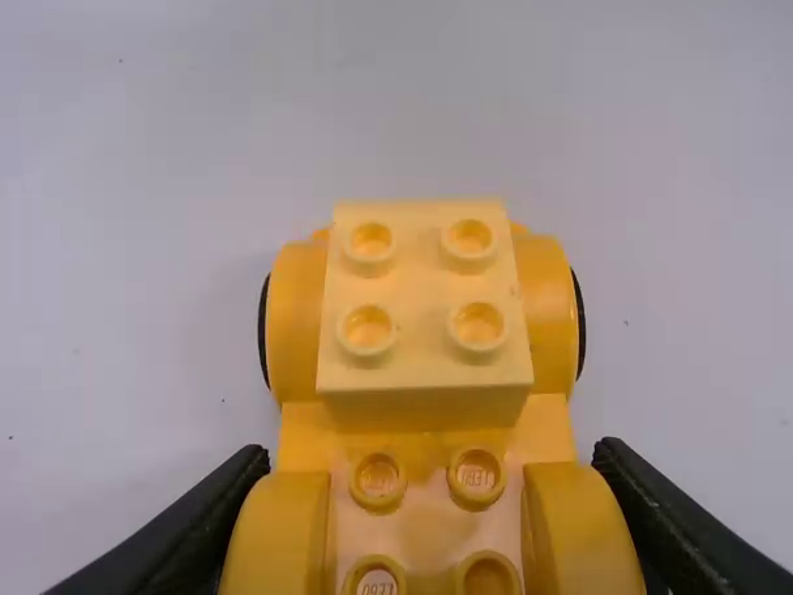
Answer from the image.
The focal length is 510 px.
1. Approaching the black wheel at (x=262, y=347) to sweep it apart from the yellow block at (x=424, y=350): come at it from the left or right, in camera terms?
Right
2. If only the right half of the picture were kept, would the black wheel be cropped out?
Yes
